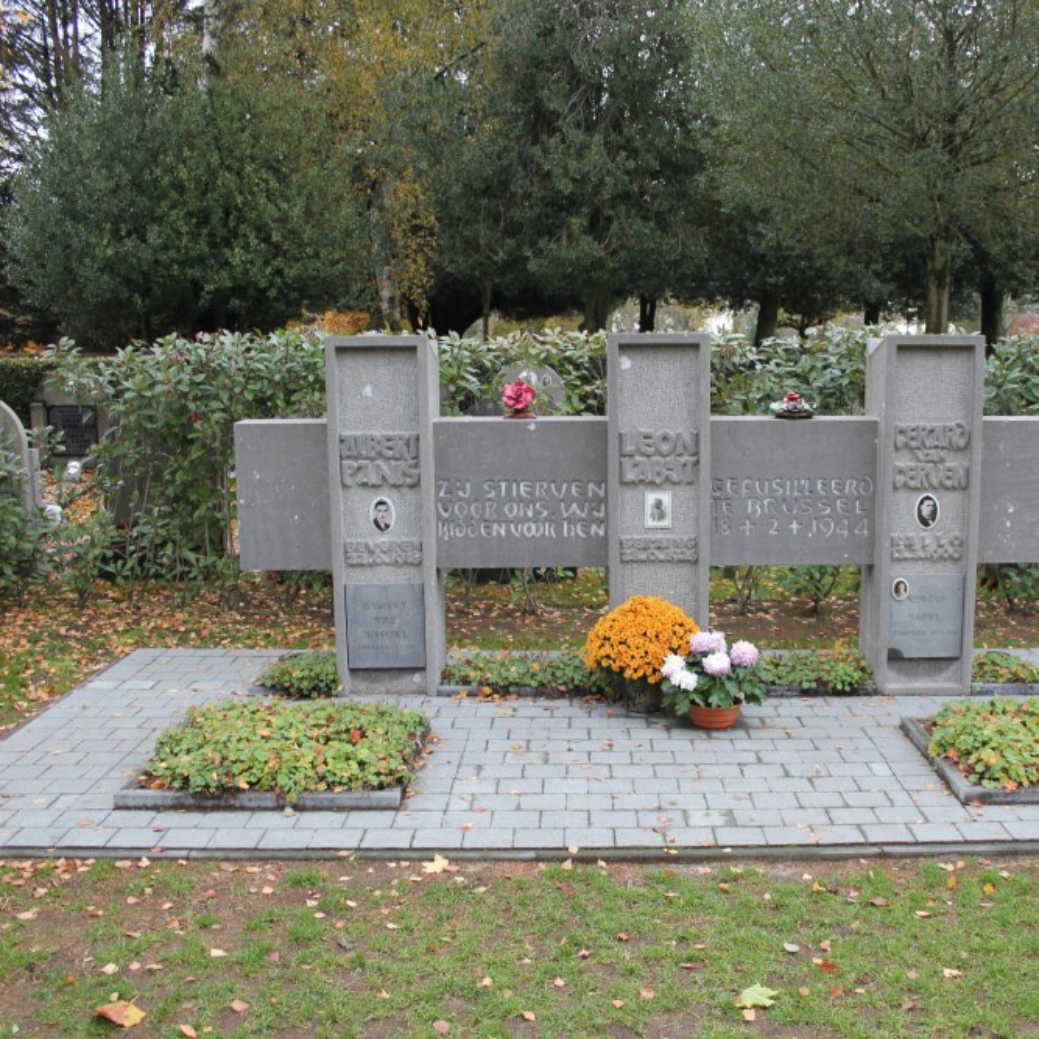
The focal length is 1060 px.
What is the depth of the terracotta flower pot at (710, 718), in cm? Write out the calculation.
Edge pixels: (687, 716), (739, 715)
Physical span ≈ 30.2 cm
Apparent span = sqrt((739 - 687)^2 + (716 - 715)^2) = 52 px
Depth = focal length * physical span / apparent span = 1060 * 30.2 / 52 = 615.6 cm
